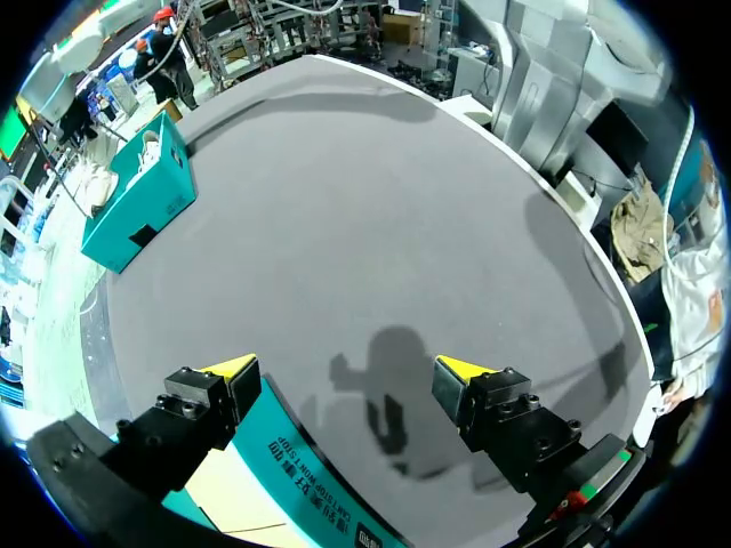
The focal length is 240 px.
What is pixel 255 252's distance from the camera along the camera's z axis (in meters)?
0.361

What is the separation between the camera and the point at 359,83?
554 millimetres

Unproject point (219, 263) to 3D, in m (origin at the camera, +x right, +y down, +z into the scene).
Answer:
(-0.233, -0.017, 0.361)

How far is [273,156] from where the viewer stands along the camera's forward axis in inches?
17.48

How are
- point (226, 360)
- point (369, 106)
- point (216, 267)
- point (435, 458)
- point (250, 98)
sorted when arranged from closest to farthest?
point (435, 458) → point (226, 360) → point (216, 267) → point (369, 106) → point (250, 98)

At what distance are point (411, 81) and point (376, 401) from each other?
2.754 metres

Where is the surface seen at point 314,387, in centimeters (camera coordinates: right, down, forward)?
(-5.6, 14.7, 28.4)

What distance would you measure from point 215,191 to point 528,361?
64.3 centimetres

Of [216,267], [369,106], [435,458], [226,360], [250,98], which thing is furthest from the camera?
[250,98]

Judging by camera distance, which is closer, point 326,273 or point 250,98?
point 326,273

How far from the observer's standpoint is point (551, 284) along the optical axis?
1.002 ft

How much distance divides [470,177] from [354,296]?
304 millimetres

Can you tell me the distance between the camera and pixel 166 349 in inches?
12.23

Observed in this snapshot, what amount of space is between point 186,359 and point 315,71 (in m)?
0.927

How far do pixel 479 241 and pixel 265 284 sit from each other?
0.332 m

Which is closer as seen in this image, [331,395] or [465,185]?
[331,395]

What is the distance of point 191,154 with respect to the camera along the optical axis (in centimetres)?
50.0

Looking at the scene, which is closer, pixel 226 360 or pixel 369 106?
pixel 226 360

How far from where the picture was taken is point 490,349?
0.282 meters

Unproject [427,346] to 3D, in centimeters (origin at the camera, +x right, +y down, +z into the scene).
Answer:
(9.0, 9.4, 29.3)

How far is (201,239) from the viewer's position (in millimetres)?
383

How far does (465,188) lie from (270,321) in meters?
0.385

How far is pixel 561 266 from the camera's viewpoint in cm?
31.5
